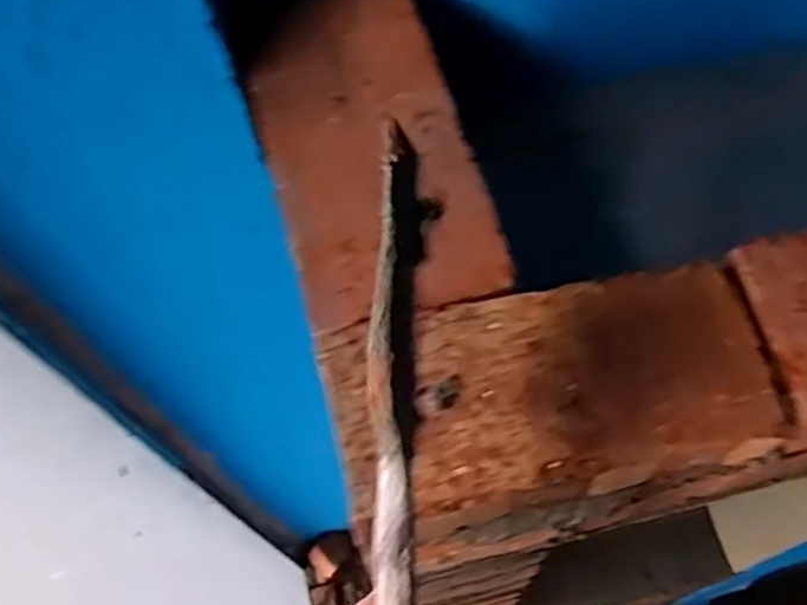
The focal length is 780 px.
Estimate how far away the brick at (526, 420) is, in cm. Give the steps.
Edges: (340, 453), (769, 360)
Physical size ≈ 23.0 cm
Apparent size = √((769 − 340)² + (453 − 360)²) = 439 px
Distance from the camera = focal length × physical size / apparent size = 780 × 23.0 / 439 = 40.9 cm
